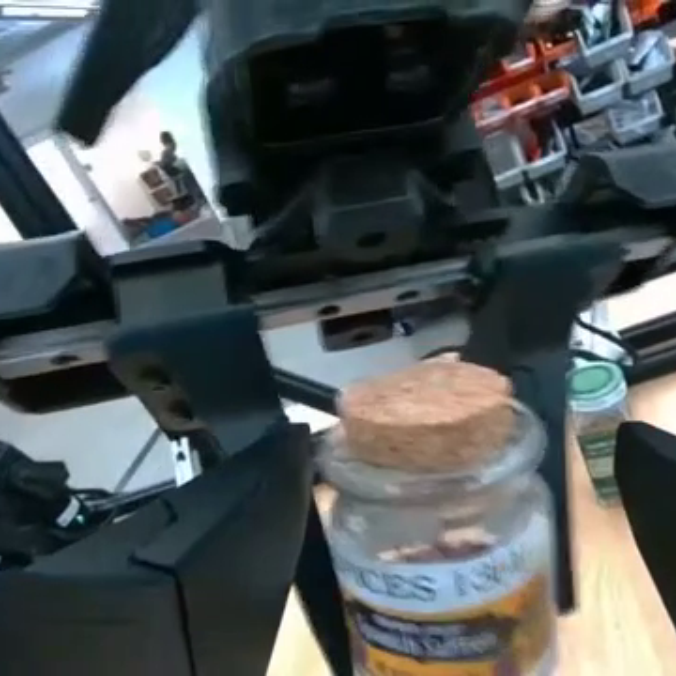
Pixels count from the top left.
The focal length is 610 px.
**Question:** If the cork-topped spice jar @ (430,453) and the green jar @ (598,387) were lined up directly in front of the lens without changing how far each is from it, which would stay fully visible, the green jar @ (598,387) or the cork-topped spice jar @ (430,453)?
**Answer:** the cork-topped spice jar

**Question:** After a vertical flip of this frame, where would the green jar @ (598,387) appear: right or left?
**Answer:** right

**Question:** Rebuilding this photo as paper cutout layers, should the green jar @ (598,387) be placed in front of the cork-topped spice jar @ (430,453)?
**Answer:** no

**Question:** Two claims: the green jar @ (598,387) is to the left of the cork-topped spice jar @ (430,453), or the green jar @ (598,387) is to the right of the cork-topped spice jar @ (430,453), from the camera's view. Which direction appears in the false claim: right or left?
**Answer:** left

